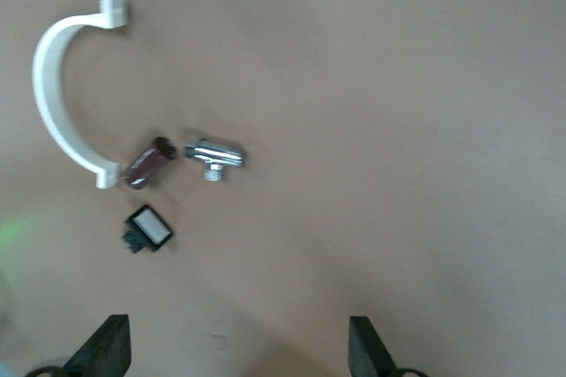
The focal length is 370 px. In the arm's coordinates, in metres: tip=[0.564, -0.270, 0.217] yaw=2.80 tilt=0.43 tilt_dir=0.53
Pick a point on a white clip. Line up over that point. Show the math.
White clip: pixel (52, 46)
Spot straight below the gripper: (315, 171)
Gap right in the picture ≈ -0.269 m
Gap up in the picture ≈ 0.118 m
Picture right, in the arm's axes = (cos(yaw), sin(yaw)) = (cos(2.80), sin(2.80)) = (-0.942, 0.335)
Picture up, in the arm's axes = (-sin(yaw), cos(yaw)) = (-0.335, -0.942)
Move = gap right × picture right + gap up × picture up = -0.269 × (-0.942, 0.335) + 0.118 × (-0.335, -0.942) = (0.214, -0.201) m
Target = tip + move = (0.564, -0.270) + (0.214, -0.201) = (0.778, -0.471) m
Length of the move = √(0.214² + (-0.201)²) = 0.294 m
Lined up already (within 0.02 m)? 0.294 ≥ 0.02, so no
